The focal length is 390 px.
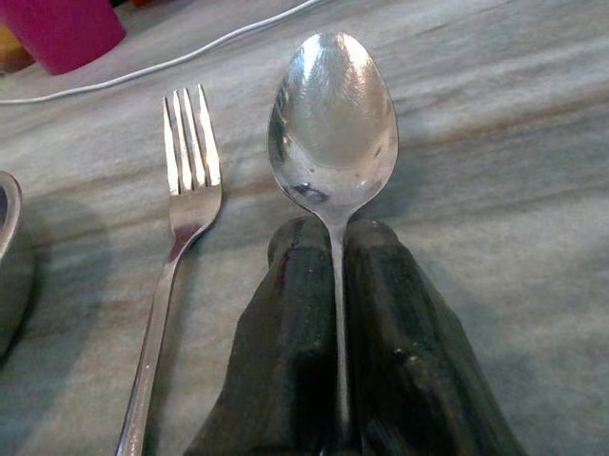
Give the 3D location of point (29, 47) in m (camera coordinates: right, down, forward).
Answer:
(-0.243, -0.154, 0.340)

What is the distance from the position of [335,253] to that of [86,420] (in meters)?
0.08

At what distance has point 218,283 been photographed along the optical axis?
11.6 centimetres

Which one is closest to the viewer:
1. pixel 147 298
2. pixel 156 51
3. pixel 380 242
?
pixel 380 242

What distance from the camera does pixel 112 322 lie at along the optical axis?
12.0 cm

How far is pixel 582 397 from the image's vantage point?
69 mm

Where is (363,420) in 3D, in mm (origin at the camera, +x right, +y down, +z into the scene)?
(11, 36, 69)

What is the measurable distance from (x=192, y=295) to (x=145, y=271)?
2.6 cm

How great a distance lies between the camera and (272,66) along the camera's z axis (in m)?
0.21

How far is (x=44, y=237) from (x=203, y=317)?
0.10 metres

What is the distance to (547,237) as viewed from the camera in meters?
0.09

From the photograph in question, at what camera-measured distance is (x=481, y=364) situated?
78 millimetres

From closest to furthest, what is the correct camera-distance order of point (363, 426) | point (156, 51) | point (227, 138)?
point (363, 426), point (227, 138), point (156, 51)

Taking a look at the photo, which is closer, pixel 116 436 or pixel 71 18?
pixel 116 436

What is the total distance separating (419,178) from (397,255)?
0.04 metres

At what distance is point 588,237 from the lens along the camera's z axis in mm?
89

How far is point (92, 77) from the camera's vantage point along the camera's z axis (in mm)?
317

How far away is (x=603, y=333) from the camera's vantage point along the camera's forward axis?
0.07m

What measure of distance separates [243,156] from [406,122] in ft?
0.22

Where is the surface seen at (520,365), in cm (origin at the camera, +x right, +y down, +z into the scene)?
(4.3, 2.9, 7.6)

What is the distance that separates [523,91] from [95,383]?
0.16m

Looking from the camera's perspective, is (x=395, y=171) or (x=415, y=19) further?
(x=415, y=19)
